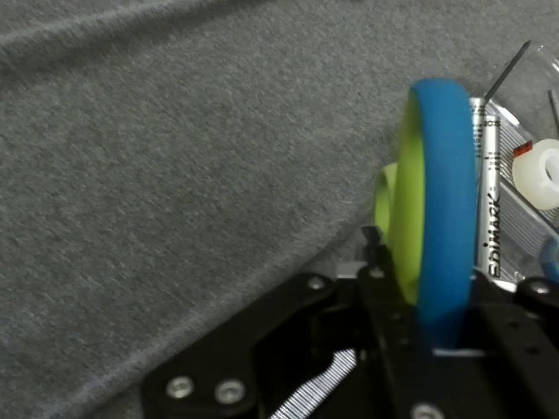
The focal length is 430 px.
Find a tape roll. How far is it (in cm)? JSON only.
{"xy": [547, 174], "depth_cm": 33.0}
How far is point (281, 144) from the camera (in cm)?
27.4
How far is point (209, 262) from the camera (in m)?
0.24
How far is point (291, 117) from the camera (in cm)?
28.2
